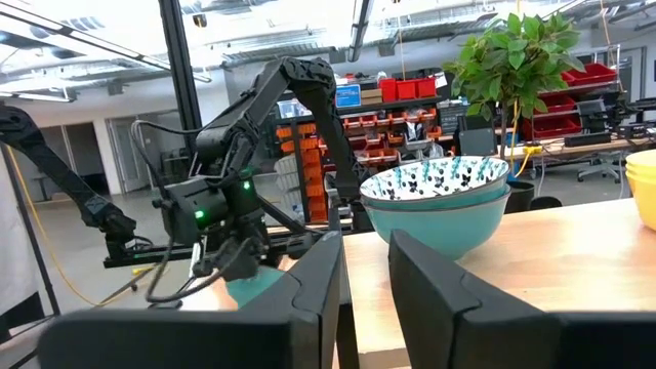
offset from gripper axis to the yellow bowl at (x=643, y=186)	Right 245 millimetres, down 37 millimetres.
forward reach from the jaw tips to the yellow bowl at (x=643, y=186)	156 millimetres.
